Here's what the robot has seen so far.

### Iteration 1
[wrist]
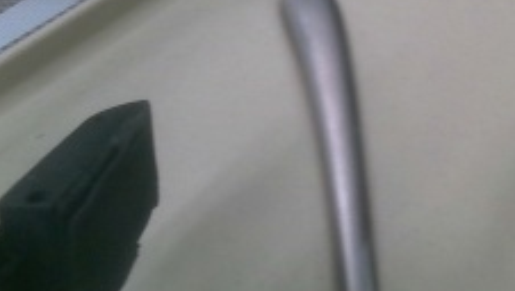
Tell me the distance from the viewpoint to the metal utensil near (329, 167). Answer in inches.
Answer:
I'd say 5.6 inches.

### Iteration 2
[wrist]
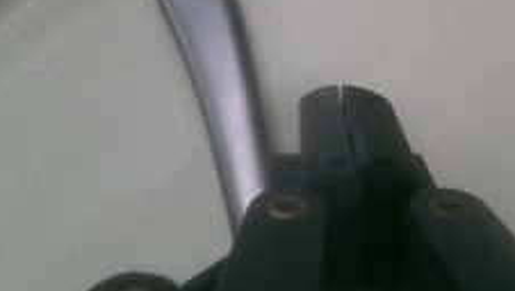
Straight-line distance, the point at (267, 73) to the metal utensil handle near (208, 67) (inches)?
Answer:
~0.6 inches

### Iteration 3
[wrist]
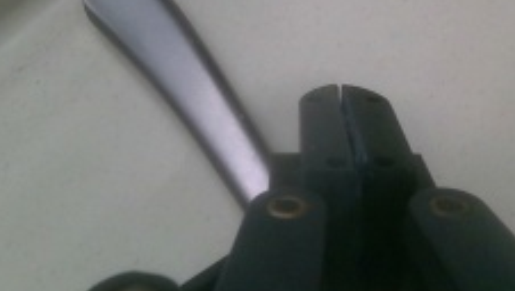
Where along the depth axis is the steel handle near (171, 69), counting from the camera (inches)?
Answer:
Maybe 4.7 inches.
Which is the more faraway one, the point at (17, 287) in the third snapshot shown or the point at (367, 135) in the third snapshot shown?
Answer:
Looks like the point at (17, 287) in the third snapshot shown.
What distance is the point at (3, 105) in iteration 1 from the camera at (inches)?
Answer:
5.6 inches.
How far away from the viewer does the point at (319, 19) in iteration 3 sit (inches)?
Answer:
4.9 inches.
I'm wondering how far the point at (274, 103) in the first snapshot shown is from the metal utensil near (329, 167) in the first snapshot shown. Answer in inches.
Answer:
Looks like 1.0 inches.
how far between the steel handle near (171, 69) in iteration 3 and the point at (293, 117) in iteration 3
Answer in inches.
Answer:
It comes to 1.2 inches.
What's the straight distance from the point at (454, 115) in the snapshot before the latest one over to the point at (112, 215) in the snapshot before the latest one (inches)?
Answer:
Approximately 3.3 inches.
